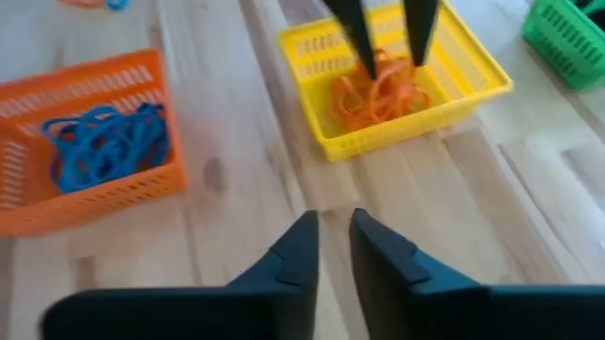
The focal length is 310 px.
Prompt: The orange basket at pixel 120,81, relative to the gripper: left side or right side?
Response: left

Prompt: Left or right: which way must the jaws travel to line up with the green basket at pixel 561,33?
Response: right

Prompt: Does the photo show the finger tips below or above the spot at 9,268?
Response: above

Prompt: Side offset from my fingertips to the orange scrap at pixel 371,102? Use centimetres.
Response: 4.0 centimetres to the right

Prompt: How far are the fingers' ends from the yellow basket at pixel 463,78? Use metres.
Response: about 0.215 metres

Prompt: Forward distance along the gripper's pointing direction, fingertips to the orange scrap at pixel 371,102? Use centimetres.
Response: about 15.9 centimetres

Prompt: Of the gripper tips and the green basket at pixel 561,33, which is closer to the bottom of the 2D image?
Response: the gripper tips

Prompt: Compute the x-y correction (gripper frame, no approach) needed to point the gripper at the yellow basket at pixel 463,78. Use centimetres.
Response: 12.1 centimetres to the right, 3.8 centimetres up

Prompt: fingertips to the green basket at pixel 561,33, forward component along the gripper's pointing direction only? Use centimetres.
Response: about 20.9 centimetres

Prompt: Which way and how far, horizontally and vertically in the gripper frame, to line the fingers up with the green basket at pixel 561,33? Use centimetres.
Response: 22.1 centimetres to the right, 7.5 centimetres up

